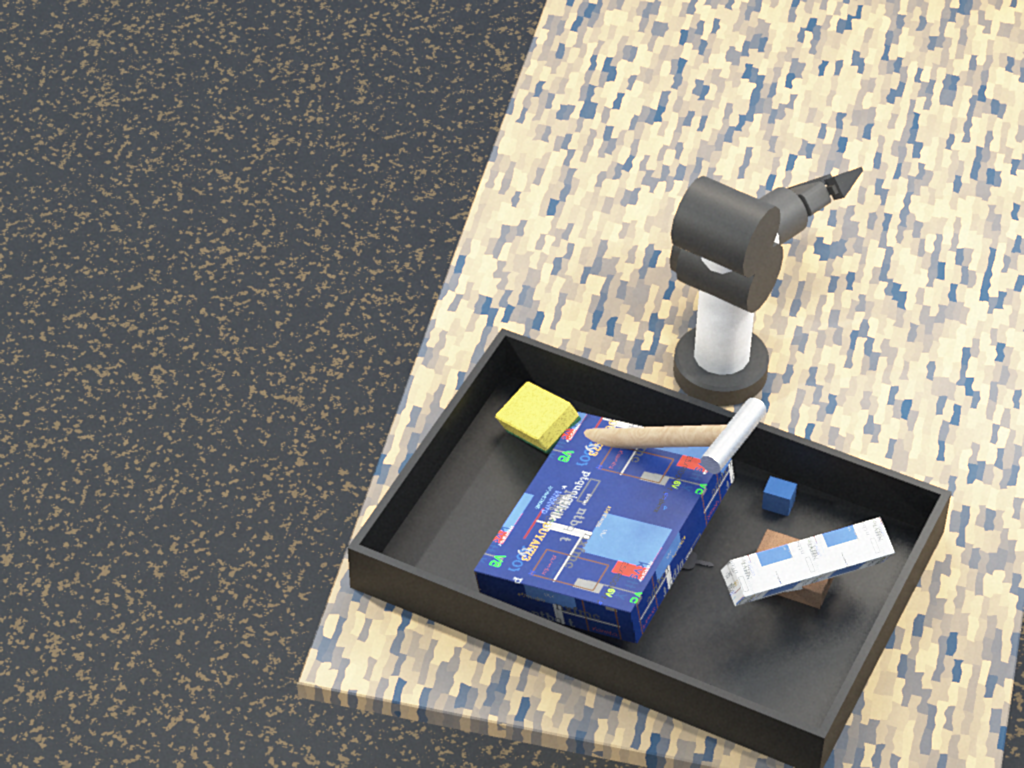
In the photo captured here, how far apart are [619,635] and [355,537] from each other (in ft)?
1.085

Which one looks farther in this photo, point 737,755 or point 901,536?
point 901,536

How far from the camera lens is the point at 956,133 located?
12.389 ft

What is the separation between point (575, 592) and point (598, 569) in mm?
42

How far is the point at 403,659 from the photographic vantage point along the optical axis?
10.342 ft

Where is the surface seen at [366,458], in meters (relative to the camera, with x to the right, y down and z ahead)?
(-0.241, 0.124, 4.507)

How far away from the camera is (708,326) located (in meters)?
3.363

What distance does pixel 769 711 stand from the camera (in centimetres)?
301.2

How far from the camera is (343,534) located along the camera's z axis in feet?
14.420

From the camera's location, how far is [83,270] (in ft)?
15.763

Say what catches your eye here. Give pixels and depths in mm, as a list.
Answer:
- block (779, 496): 3279 mm

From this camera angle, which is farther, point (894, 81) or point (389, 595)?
point (894, 81)

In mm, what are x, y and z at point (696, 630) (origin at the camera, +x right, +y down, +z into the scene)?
(216, 289, 3179)

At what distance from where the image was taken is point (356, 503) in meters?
4.440

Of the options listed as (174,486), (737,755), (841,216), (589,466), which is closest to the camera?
(737,755)

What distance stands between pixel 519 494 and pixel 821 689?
0.454 metres

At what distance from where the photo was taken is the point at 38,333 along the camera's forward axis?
469.9 centimetres

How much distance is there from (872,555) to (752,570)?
0.496 feet
